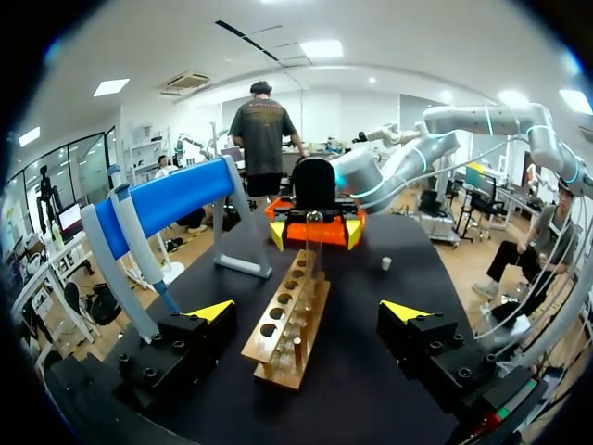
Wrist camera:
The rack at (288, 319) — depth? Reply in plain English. The distance between the lens and the rack at (288, 319) is 10 inches.
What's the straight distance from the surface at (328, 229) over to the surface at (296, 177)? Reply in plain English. A string stretched from the surface at (328, 229) to the surface at (296, 177) would measure 10 inches.
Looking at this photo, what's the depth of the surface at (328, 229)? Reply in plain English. Judging by eye, the surface at (328, 229) is 22 inches from the camera.
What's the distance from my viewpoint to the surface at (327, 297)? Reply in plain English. From the viewpoint of this photo, the surface at (327, 297) is 15 inches away.
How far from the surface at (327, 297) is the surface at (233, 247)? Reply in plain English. The surface at (233, 247) and the surface at (327, 297) are 12 inches apart.
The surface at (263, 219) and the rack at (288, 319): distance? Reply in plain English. The Euclidean distance from the surface at (263, 219) to the rack at (288, 319) measures 21 inches.
